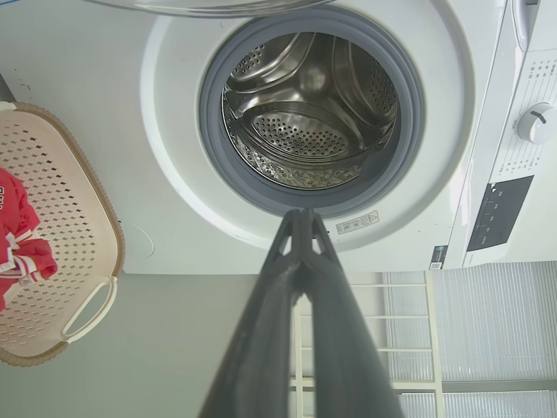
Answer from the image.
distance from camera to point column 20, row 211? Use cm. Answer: Around 47.9 centimetres.
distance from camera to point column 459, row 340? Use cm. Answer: Around 203.4 centimetres.
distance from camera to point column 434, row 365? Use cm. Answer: Around 201.5 centimetres.
